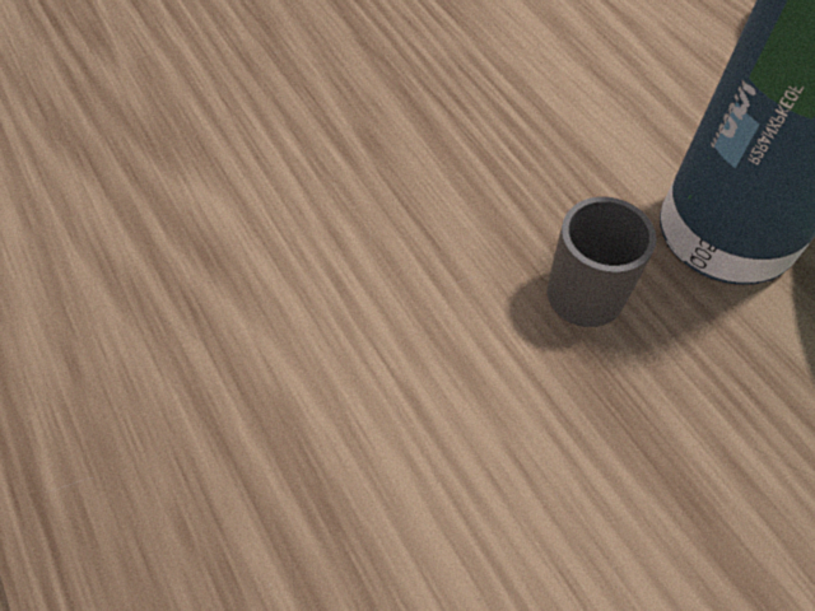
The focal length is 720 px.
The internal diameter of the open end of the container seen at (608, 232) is 27 mm.
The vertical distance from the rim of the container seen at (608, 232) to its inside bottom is 32 mm.
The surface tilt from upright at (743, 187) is 0°.
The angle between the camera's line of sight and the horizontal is 59°.
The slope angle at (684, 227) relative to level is 90°.
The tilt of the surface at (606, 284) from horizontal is 89°.
